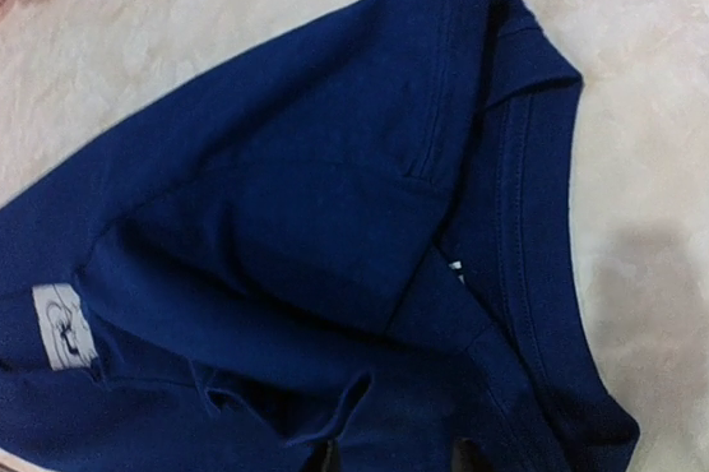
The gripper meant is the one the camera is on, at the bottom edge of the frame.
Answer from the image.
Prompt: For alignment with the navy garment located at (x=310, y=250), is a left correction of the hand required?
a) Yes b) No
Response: a) Yes

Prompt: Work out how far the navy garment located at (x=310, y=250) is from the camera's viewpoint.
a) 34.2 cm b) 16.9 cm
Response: b) 16.9 cm

